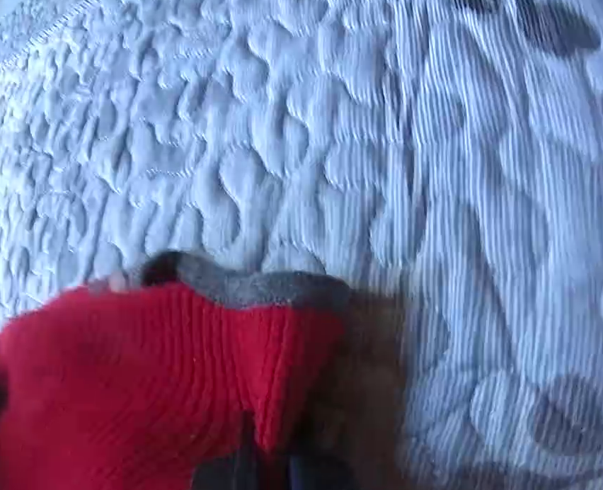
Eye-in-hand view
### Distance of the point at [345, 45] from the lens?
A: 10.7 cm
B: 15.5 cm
B

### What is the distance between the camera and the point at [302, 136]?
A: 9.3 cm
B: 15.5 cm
B

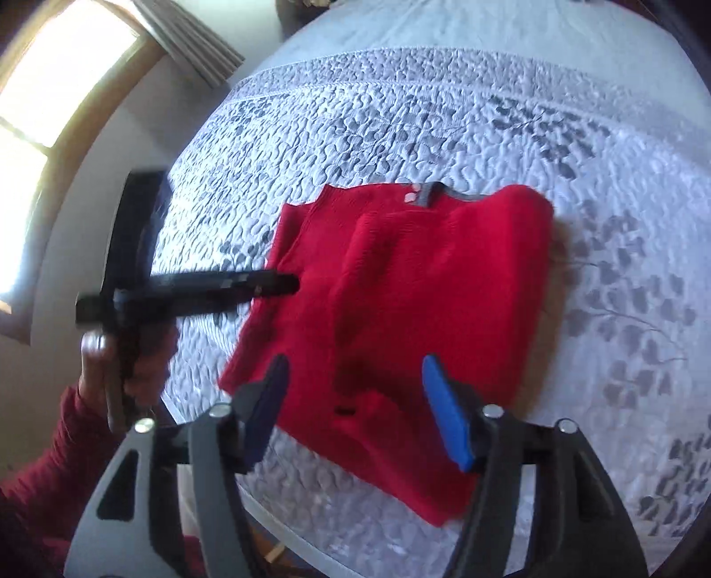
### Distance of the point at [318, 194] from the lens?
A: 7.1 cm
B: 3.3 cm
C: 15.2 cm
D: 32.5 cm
D

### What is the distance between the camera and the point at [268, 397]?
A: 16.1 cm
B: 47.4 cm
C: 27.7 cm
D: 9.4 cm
D

